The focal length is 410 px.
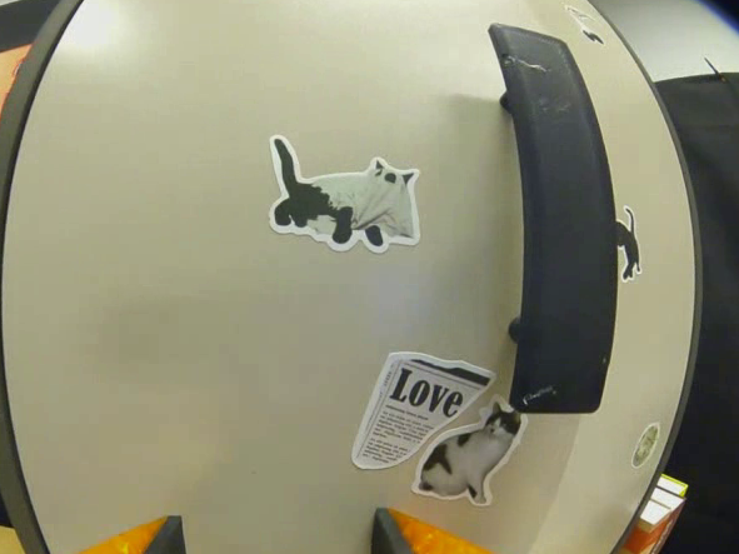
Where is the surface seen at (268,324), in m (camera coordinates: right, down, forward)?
(-0.038, 0.020, 0.145)

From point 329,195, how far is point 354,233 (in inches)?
0.75

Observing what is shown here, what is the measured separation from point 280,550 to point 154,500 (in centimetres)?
6.5

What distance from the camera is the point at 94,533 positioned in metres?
0.122

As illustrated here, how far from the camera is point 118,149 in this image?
0.138 m

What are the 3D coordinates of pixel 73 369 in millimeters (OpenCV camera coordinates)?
(-122, 40, 129)

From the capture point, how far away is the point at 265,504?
0.140 meters

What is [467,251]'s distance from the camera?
159mm

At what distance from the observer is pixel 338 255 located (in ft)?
0.494

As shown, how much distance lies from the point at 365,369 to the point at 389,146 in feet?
0.331

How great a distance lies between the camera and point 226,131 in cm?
14.6

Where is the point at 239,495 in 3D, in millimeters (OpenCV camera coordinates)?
(-51, 104, 138)

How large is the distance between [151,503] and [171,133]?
0.609 feet

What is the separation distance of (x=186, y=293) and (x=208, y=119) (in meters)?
0.083

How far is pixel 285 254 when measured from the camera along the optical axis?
0.147 meters

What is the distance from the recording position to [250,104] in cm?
14.9

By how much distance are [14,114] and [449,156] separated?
8.31 inches

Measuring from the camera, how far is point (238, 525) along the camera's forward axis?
5.38 inches
